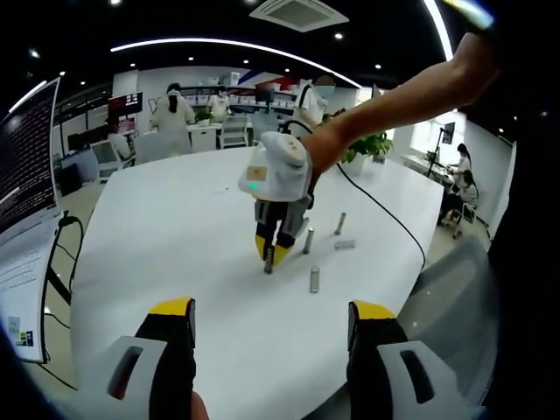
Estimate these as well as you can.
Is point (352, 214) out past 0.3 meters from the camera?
yes

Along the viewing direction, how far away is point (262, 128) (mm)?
roughly 2237 millimeters

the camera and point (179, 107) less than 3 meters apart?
yes

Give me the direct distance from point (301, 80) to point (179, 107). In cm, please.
roughly 546.6 centimeters

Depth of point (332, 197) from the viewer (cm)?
roughly 62.1 centimeters

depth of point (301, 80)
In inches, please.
roughly 212.2 inches

